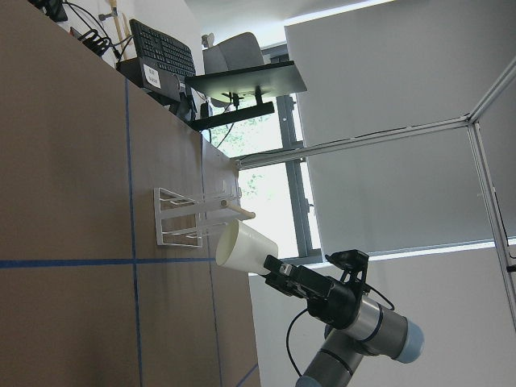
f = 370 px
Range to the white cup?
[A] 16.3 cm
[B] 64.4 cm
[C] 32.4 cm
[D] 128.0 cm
B
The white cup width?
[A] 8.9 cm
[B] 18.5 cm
A
